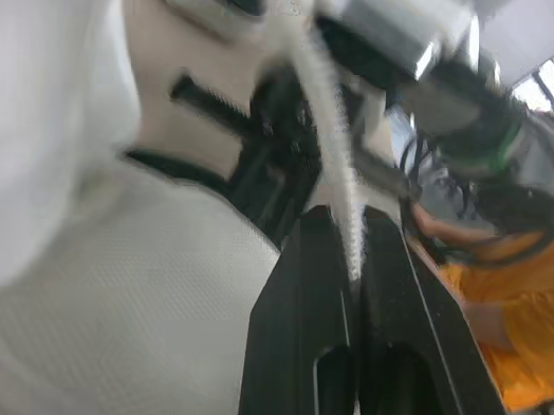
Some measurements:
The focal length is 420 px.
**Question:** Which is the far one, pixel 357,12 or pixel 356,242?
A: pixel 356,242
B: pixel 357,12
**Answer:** B

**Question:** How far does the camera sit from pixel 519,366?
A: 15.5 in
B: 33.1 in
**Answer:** B

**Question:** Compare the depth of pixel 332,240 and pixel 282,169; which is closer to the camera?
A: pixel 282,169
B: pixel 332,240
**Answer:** B

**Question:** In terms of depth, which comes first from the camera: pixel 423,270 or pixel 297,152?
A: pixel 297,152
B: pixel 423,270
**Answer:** B

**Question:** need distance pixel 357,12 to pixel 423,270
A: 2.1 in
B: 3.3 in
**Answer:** B

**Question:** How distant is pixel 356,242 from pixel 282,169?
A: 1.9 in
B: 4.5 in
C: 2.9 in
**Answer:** B

